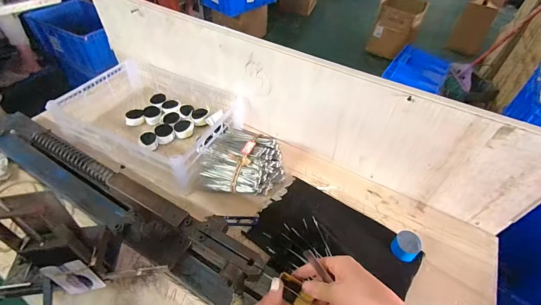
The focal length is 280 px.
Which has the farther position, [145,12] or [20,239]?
[145,12]

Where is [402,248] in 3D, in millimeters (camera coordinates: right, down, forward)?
(255, 185, 548)

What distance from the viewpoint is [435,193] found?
642 millimetres

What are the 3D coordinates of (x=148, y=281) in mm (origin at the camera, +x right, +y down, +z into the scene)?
(-227, 241, 530)

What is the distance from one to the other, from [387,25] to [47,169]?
248.3 centimetres

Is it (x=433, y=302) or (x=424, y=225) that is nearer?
(x=433, y=302)

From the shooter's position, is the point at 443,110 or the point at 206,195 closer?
the point at 443,110

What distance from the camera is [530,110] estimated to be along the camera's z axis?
3.335 feet

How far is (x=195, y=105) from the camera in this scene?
818mm

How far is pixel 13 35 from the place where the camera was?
1.735 m

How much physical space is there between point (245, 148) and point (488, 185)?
0.507 metres

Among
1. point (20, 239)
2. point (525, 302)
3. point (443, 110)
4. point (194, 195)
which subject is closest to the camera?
point (20, 239)

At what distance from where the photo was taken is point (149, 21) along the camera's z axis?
755 mm

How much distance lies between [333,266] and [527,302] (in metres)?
1.120

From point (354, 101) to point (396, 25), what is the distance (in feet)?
6.881

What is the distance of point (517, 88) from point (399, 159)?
120.5 centimetres

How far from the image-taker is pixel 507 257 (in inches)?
43.13

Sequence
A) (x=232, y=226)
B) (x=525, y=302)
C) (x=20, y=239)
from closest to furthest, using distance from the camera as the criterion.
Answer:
(x=20, y=239) < (x=232, y=226) < (x=525, y=302)

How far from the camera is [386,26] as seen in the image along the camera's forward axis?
7.674ft

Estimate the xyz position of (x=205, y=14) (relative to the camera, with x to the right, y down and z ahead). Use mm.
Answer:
(-541, -1142, 2352)

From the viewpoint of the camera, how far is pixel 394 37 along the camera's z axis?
2.339 meters

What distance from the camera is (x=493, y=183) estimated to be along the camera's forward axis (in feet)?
1.827

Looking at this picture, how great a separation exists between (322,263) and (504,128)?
0.393m
